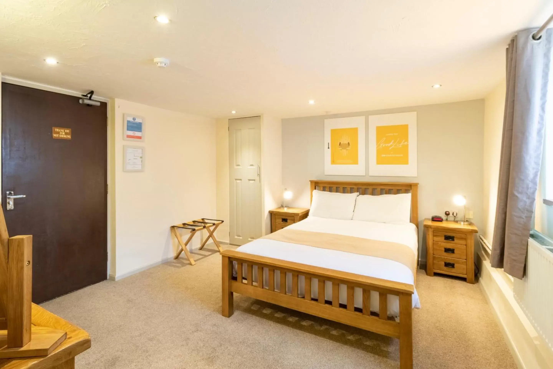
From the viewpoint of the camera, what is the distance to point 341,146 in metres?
4.21

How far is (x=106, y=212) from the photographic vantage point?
10.7 ft

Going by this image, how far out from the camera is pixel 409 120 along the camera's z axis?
3701mm

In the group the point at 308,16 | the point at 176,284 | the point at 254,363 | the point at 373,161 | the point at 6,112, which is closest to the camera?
the point at 308,16

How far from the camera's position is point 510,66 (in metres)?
1.79

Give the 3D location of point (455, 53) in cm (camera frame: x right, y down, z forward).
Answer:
(132, -97, 199)

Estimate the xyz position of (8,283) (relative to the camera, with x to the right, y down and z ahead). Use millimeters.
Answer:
(-654, 243, 662)

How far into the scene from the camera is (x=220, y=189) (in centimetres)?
476

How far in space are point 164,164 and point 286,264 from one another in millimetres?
2487

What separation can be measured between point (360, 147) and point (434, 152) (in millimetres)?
965

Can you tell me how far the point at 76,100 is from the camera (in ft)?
9.70

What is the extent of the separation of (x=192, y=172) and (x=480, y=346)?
390 centimetres

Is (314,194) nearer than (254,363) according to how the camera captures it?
No

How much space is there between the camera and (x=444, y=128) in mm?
3527

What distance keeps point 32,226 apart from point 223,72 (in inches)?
93.9

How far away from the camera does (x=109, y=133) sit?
3.25 m

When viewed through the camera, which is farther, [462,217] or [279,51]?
[462,217]

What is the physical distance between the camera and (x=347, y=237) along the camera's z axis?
2.74 meters

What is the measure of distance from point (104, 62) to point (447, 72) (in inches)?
113

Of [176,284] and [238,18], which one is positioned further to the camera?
[176,284]

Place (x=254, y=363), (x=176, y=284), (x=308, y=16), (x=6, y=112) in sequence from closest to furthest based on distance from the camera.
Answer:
(x=308, y=16) < (x=254, y=363) < (x=6, y=112) < (x=176, y=284)

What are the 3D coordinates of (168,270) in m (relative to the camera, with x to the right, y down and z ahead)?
(-1.41, 1.13, 3.55)

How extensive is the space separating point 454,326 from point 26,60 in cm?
402
